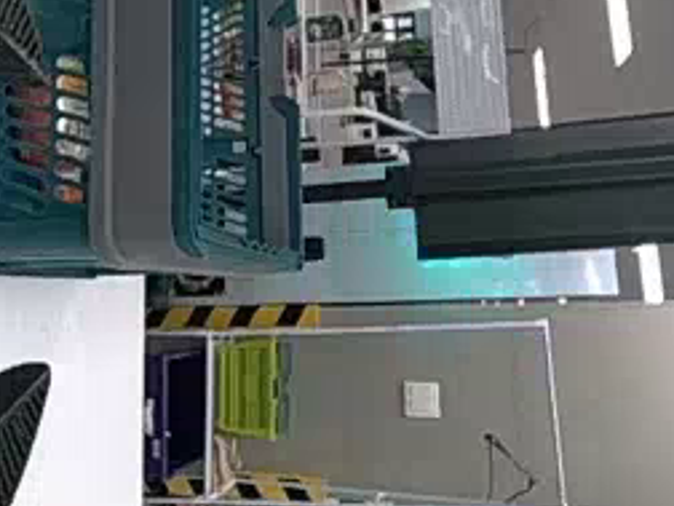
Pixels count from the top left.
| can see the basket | YES |
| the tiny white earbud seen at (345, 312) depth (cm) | not in the image |
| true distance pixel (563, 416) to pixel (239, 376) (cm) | 112 |
